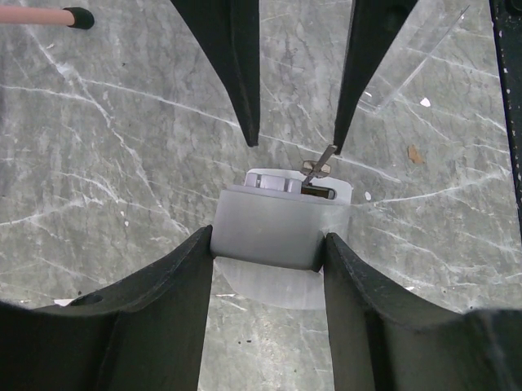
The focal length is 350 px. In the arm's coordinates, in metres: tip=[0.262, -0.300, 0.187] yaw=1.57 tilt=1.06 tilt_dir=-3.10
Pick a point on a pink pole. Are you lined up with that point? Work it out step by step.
Pink pole: pixel (6, 16)
Where the gripper would land if lowered straight down: (271, 238)
Offset right in the image ≈ -0.227 m
Offset up in the image ≈ 0.181 m
Image right, in the arm's axes = (cos(yaw), sin(yaw)) = (cos(1.57), sin(1.57)) = (0.001, 1.000)
Image up, in the arm's axes = (-sin(yaw), cos(yaw)) = (-1.000, 0.001)
Move = offset right × image right + offset up × image up = -0.227 × (0.001, 1.000) + 0.181 × (-1.000, 0.001) = (-0.181, -0.227) m
Goal = tip + move = (0.262, -0.300) + (-0.181, -0.227) = (0.081, -0.527) m
Length of the move = √((-0.181)² + (-0.227)²) = 0.290 m
Lined up (within 0.02 m)? 0.290 ≥ 0.02, so no
